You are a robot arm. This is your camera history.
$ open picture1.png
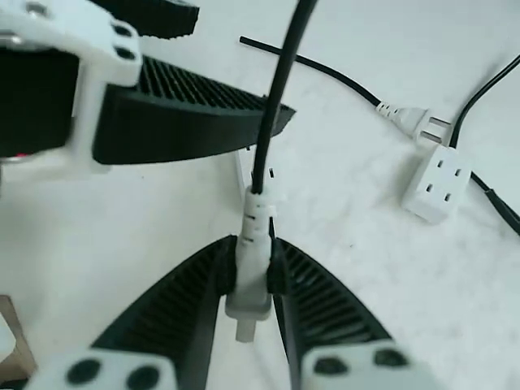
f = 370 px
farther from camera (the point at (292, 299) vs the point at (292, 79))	The point at (292, 79).
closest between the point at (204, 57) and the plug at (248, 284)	The plug at (248, 284).
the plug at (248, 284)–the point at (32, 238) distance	0.161 meters.
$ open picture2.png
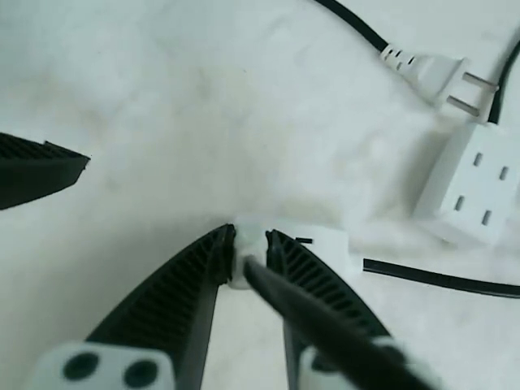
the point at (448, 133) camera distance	0.173 meters.
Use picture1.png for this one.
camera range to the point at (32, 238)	0.216 meters.
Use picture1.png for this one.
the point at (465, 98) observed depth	0.288 meters.
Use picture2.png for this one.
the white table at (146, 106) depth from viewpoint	0.164 meters.
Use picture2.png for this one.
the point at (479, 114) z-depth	0.176 meters.
